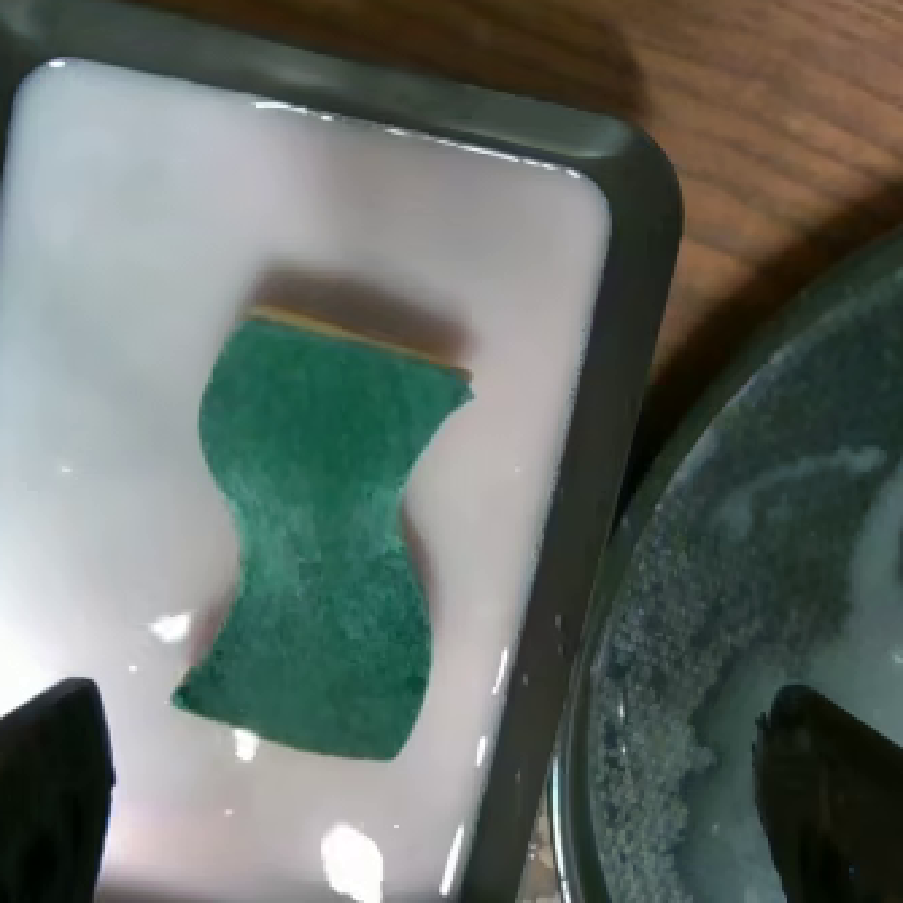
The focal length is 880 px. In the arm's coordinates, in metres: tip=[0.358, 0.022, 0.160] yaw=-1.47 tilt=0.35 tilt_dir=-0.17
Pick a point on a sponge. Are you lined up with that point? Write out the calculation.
Sponge: at (330, 402)
Spot straight below the gripper: (380, 482)
Error right in the image ≈ -0.013 m
Error up in the image ≈ 0.021 m
Image right, in the arm's axes = (cos(yaw), sin(yaw)) = (cos(-1.47), sin(-1.47)) = (0.101, -0.995)
Image up, in the arm's axes = (-sin(yaw), cos(yaw)) = (0.995, 0.101)
Move = error right · image right + error up · image up = -0.013 · (0.101, -0.995) + 0.021 · (0.995, 0.101) = (0.020, 0.015) m
Target = tip + move = (0.358, 0.022) + (0.020, 0.015) = (0.378, 0.037) m
Length of the move = √(0.020² + 0.015²) = 0.025 m
Lined up (within 0.02 m)? 0.025 ≥ 0.02, so no
